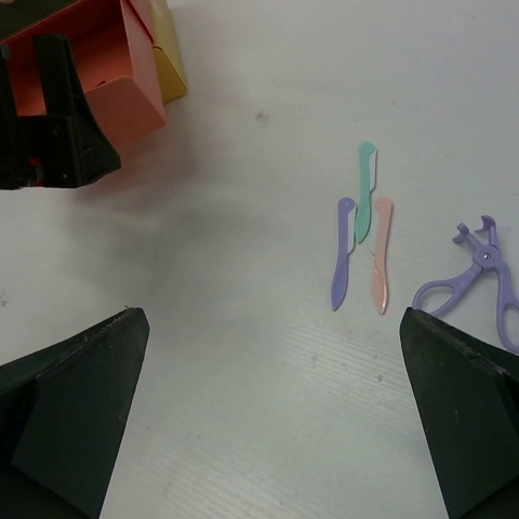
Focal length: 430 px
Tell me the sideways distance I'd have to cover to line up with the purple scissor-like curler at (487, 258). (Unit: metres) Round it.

Right 0.16 metres

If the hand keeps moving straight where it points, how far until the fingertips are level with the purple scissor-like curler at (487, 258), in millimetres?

127 millimetres

